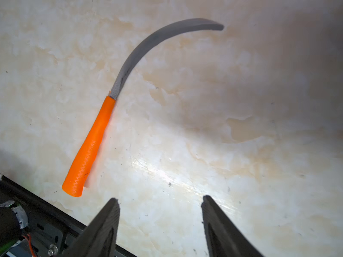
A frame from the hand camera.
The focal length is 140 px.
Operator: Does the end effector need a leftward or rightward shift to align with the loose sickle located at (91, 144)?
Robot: left
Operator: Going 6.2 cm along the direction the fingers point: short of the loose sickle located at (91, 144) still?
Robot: yes
